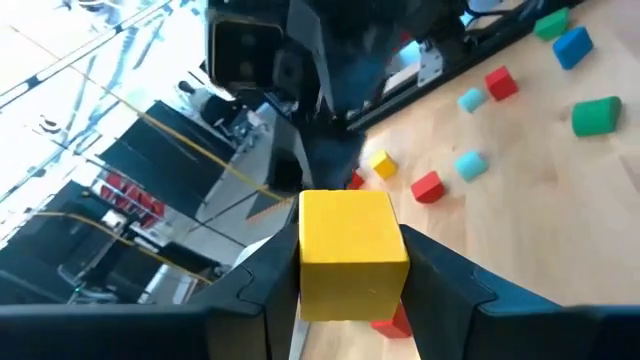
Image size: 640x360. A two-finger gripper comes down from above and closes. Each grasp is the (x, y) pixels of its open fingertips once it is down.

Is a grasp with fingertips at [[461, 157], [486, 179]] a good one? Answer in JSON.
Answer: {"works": true}

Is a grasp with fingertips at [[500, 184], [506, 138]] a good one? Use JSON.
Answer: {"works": false, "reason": "misses"}

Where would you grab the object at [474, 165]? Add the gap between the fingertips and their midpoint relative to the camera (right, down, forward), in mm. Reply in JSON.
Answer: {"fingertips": [[454, 179], [491, 155]], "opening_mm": 51, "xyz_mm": [182, -18, 393]}

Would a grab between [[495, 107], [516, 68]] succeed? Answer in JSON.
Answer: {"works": true}

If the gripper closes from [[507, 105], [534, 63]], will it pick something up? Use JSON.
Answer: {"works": false, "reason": "slips"}

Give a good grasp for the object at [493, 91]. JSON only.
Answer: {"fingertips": [[485, 98], [523, 77]]}

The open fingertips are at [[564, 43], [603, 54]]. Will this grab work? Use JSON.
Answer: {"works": true}

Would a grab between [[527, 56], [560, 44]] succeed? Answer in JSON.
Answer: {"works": false, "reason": "misses"}

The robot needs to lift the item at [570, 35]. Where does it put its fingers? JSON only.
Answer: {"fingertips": [[554, 63], [595, 48]]}

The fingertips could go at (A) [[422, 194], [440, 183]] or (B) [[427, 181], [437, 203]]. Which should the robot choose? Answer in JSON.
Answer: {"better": "B", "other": "too_narrow"}

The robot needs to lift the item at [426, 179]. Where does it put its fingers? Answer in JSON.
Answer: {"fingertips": [[409, 203], [453, 174]]}

